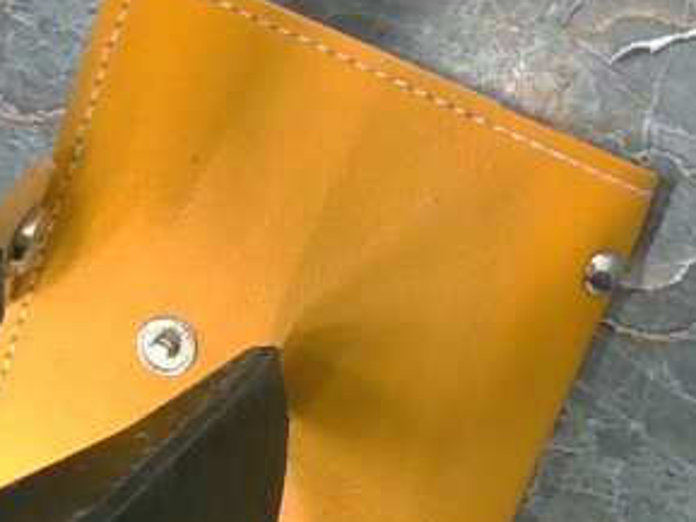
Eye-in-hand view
Depth estimate for the surface at column 391, row 248, please.

0.151 m

Work out how far the surface at column 663, row 463 is from the camera's viewpoint.

0.152 m

Along the viewing direction, how far away is the surface at column 299, row 145?

0.153 m

The surface at column 576, row 282 is how far from the camera?

0.147 m

What depth does the camera see the surface at column 677, row 386 at?

0.150 m

Find the depth of the surface at column 299, row 42.

0.151 m

